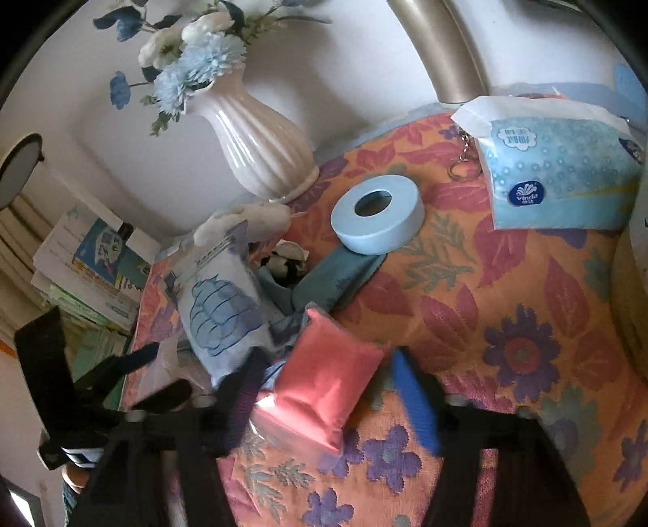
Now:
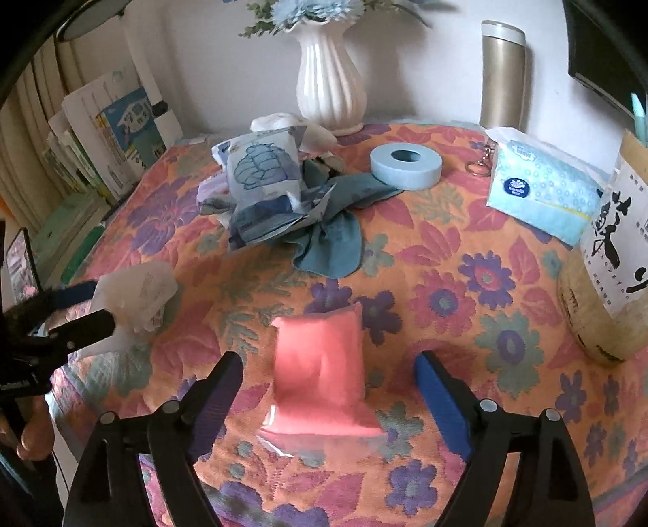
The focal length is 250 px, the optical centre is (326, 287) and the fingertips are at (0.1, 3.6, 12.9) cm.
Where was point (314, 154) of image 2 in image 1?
[269, 245]
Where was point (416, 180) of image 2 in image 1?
[397, 234]
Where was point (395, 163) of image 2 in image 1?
[363, 225]
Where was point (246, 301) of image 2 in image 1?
[260, 459]
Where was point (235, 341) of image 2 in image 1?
[264, 499]
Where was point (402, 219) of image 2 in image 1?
[396, 306]
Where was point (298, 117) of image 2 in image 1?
[236, 208]
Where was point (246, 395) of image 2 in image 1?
out of view
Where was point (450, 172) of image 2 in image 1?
[434, 193]
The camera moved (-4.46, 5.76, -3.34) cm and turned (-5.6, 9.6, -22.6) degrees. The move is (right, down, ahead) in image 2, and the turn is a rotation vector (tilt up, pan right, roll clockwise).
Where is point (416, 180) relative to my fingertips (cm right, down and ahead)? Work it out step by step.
In image 1: (397, 234)
Lens distortion: too large to triangulate
Depth ~ 18.6 cm
Right of the camera ~ 7.5 cm
Down from the camera ~ -9.0 cm
Offset = (right, down, depth) - fingertips = (7.5, -9.0, 18.6) - (0.1, 3.6, 12.9) = (7.4, -12.6, 5.7) cm
If I closed now, would that point be between the fingertips? no
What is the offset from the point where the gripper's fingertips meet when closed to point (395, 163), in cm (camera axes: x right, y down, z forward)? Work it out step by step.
In image 1: (363, 225)
Lens distortion: too large to triangulate
Depth ~ 19.1 cm
Right of the camera ~ 5.9 cm
Down from the camera ~ -10.8 cm
Offset = (right, down, depth) - fingertips = (5.9, -10.8, 19.1) - (0.1, 3.6, 12.9) = (5.8, -14.4, 6.2) cm
If I closed now, would that point be between the fingertips? no
